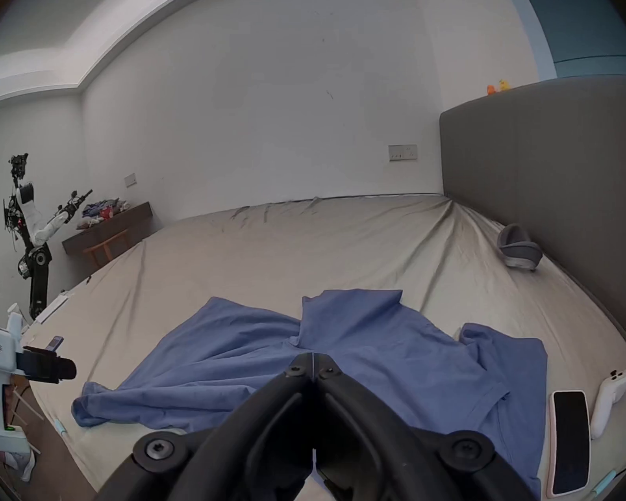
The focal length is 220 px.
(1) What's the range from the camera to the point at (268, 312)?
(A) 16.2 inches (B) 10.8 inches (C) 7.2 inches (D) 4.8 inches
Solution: (A)
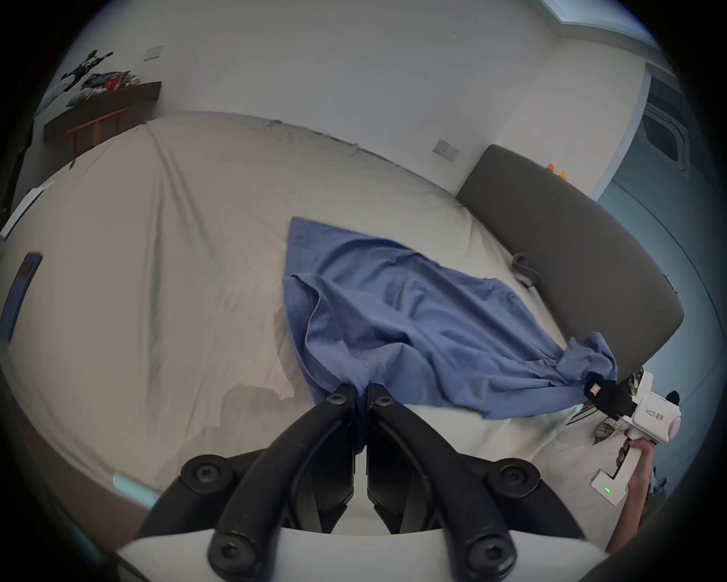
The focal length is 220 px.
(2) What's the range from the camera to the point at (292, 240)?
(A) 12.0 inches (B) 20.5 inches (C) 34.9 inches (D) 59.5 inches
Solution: (A)
